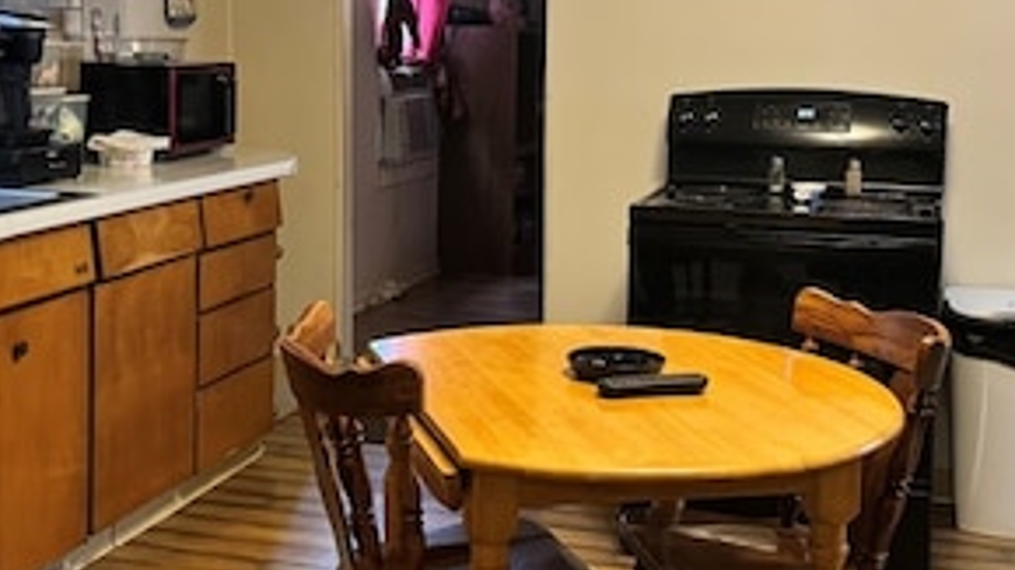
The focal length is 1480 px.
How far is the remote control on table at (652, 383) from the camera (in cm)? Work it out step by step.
Edge pixels: (596, 387), (709, 383)
True span ≈ 18.9 cm
Span in the image = √((709 - 596)² + (387 - 383)²) = 113 px
Distance from the camera = focal length · true span / span in the image = 1480 · 18.9 / 113 = 247.5 cm
